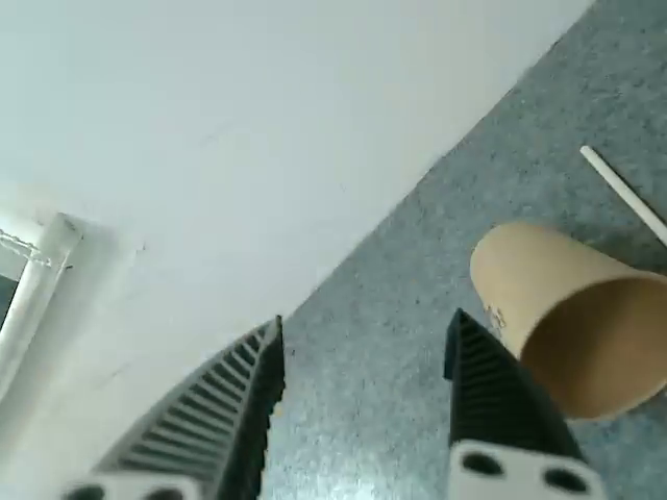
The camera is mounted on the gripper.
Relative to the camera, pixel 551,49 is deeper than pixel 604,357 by 140 mm.
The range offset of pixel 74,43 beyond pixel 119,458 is 268 mm.
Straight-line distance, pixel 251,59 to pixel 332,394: 266 mm.
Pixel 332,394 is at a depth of 363 mm.
